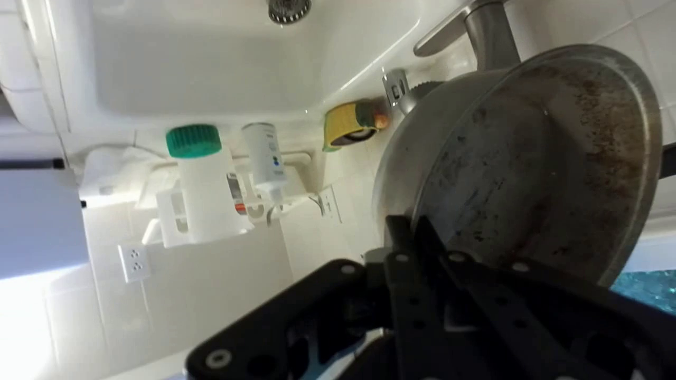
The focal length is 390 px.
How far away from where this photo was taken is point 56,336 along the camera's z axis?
1.000 meters

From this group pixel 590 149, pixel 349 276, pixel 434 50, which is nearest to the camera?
pixel 349 276

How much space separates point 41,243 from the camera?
2.080 ft

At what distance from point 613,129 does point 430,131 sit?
0.375 feet

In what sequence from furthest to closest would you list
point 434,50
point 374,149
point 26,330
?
point 26,330 > point 374,149 > point 434,50

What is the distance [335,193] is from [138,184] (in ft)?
1.561

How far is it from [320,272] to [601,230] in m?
0.186

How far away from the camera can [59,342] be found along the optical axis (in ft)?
3.288

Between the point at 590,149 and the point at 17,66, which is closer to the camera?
the point at 590,149

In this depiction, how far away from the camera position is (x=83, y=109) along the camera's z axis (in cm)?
51.8

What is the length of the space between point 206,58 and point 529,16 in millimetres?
461

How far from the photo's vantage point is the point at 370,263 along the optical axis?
13.2 cm

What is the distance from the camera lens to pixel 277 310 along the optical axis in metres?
0.100

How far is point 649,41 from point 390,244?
46.6cm

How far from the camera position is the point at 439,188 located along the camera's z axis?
0.714 feet

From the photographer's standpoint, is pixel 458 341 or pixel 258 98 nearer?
pixel 458 341

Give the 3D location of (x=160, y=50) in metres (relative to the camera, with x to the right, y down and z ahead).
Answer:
(-0.250, -0.198, 0.538)

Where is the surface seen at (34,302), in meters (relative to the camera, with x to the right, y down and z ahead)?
(-0.780, 0.281, 0.988)

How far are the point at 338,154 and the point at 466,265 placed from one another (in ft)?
2.830

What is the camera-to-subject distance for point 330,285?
0.110 m

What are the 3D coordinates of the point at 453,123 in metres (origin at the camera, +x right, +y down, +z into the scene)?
(0.044, -0.027, 0.151)

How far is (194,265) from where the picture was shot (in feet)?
3.873
